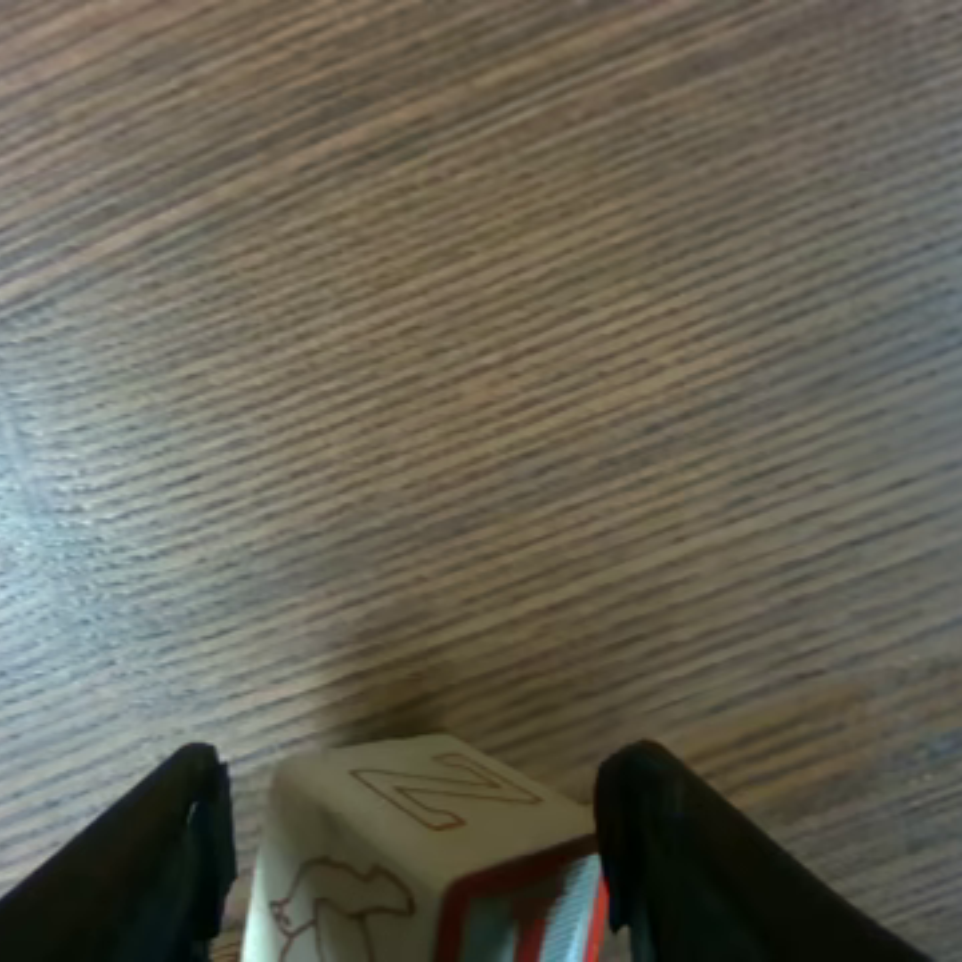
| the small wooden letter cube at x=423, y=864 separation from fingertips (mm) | 12 |
